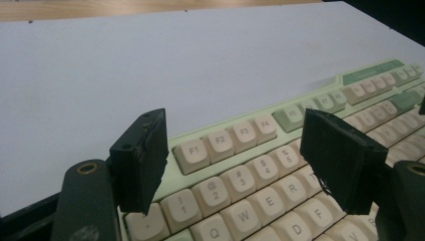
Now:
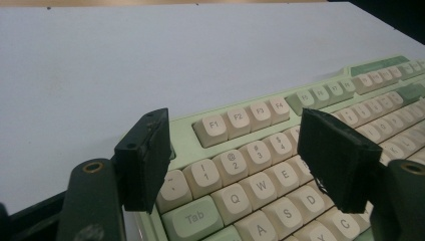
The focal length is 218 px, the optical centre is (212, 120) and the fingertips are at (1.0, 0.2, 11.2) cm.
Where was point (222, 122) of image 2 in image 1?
[202, 146]
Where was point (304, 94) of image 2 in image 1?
[292, 110]
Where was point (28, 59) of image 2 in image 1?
[6, 79]
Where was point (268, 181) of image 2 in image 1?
[250, 210]
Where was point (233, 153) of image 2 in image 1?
[213, 181]
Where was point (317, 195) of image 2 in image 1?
[303, 223]
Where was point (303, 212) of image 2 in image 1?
out of view
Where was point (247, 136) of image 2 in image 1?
[230, 158]
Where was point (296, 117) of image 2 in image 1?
[284, 135]
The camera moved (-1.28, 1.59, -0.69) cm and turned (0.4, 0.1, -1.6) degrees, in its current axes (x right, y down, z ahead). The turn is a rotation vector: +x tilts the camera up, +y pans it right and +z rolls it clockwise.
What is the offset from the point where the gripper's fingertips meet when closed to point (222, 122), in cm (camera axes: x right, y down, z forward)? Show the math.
Same point in image 1: (202, 146)
Lens distortion: small
With the camera's turn undone = (202, 146) rotated by (-0.4, -0.1, 1.6) degrees = (201, 147)
Parallax in y = 147 − 122 = 25 px
Pixels from centre = 147 − 120 = 27 px
Depth = (focal length × move down − pixels from centre × move ahead) / parallax = (218 × 1.59 − 27 × (-0.69)) / 25 = (346.62 − (-18.63)) / 25 = 365.25 / 25 = 14.6 cm
Right of the camera = (x − centre x) × depth / focal length = (222 − 212) × 14.6 / 218 = 0.7 cm
Down from the camera = (y − centre y) × depth / focal length = (122 − 120) × 14.6 / 218 = 0.1 cm
Offset = (right, down, depth) − fingertips = (0.7, 0.1, 14.6) − (1.0, 0.2, 11.2) = (-0.3, -0.1, 3.4) cm
Is that point where the fingertips would close? no
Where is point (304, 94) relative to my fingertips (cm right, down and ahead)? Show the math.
Same point in image 1: (292, 110)
Lens distortion: small
With the camera's turn undone = (292, 110) rotated by (-0.4, -0.1, 1.6) degrees = (292, 114)
Parallax in y = 114 − 94 = 20 px
Pixels from centre = 114 − 120 = -6 px
Depth = (focal length × move down − pixels from centre × move ahead) / parallax = (218 × 1.59 − (-6) × (-0.69)) / 20 = (346.62 − 4.14) / 20 = 342.48 / 20 = 17.1 cm
Right of the camera = (x − centre x) × depth / focal length = (304 − 212) × 17.1 / 218 = 7.2 cm
Down from the camera = (y − centre y) × depth / focal length = (94 − 120) × 17.1 / 218 = -2.0 cm
Offset = (right, down, depth) − fingertips = (7.2, -2.0, 17.1) − (1.0, 0.2, 11.2) = (6.2, -2.2, 5.9) cm
Is that point where the fingertips would close? no
